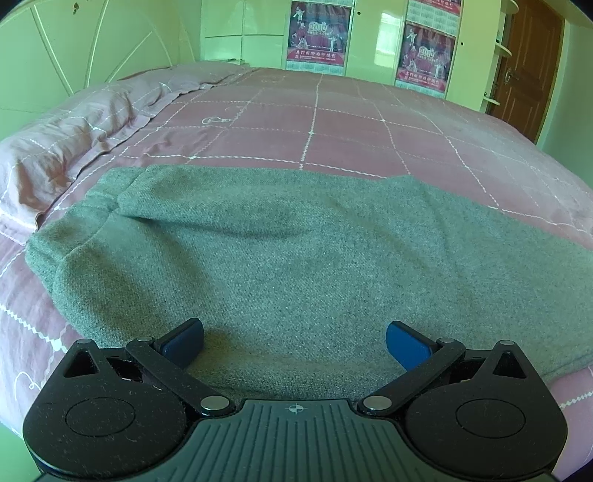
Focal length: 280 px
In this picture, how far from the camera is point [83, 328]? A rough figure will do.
12 centimeters
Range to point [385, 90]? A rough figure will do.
97 centimeters
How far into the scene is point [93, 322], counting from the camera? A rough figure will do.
12 centimeters
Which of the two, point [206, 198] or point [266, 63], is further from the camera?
point [266, 63]
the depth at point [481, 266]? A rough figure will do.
21 centimeters
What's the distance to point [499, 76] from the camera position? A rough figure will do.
162 centimeters
